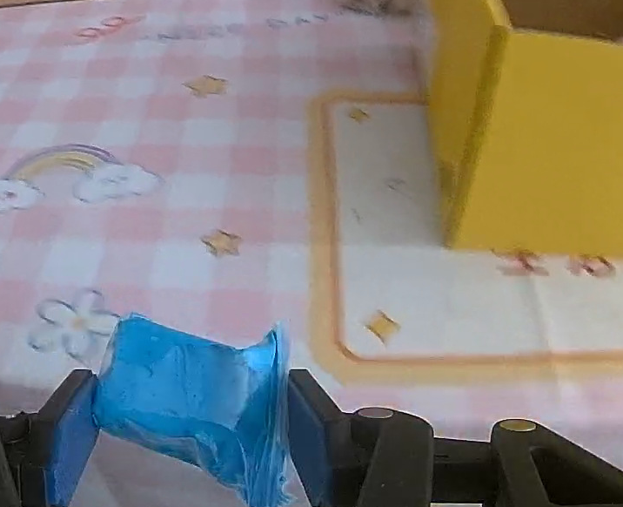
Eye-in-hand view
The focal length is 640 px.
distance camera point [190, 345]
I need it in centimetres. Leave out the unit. 13.3
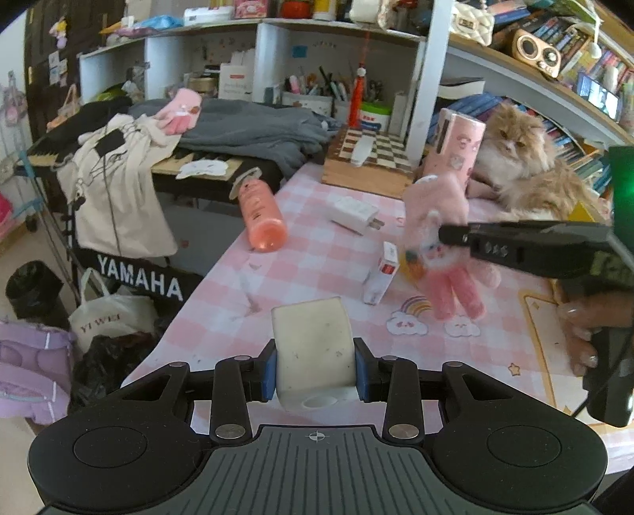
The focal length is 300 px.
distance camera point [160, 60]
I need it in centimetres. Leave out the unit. 66.0
